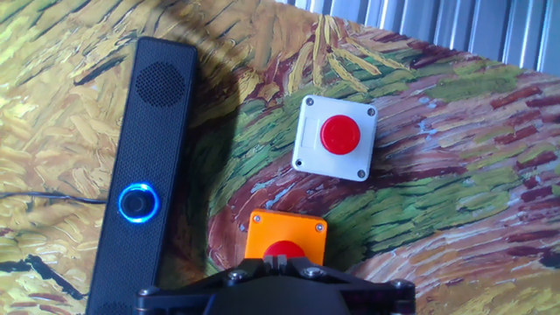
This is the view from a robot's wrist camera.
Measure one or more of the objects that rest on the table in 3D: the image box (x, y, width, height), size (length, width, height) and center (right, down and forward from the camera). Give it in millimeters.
- white box red button: [292, 95, 86, 86]; [70, 70, 95]; [50, -17, 379] mm

